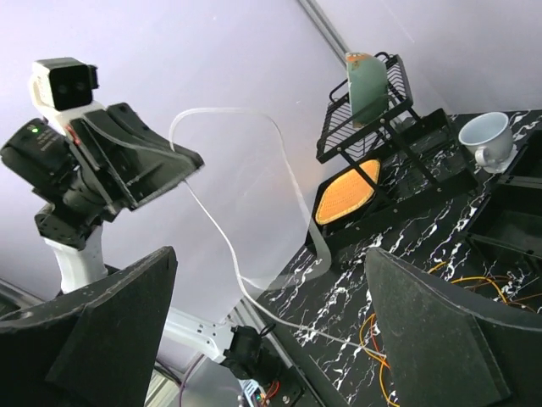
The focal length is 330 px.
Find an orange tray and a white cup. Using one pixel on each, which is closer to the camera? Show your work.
Orange tray: pixel (347, 191), depth ≈ 91.0 cm
White cup: pixel (490, 136), depth ≈ 64.1 cm
Comparison: 64.1 < 91.0
Answer: white cup
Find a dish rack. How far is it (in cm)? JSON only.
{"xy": [401, 108], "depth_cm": 56.4}
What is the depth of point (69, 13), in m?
0.720
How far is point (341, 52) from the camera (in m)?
0.943
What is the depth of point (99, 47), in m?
0.751
